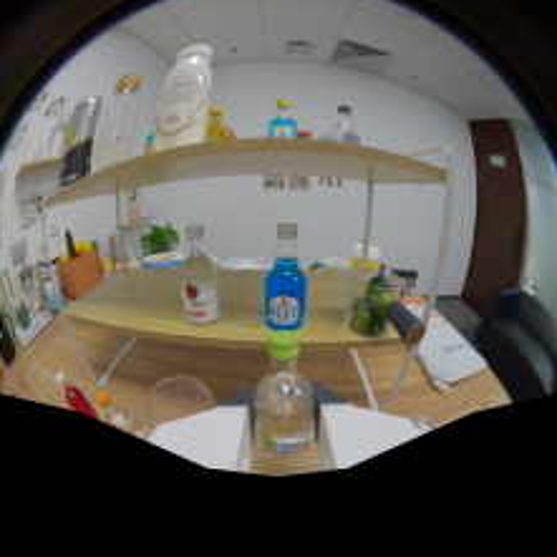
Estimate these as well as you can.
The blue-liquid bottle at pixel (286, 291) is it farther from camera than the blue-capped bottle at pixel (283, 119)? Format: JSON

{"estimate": false}

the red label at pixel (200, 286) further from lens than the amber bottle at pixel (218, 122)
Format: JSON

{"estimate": false}

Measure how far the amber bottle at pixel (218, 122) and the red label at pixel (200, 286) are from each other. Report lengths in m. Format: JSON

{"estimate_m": 0.227}

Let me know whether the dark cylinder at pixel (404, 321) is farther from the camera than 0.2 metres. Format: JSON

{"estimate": false}

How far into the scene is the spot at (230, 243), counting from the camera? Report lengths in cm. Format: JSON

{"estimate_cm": 201.4}

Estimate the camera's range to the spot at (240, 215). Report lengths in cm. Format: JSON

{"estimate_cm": 192.0}

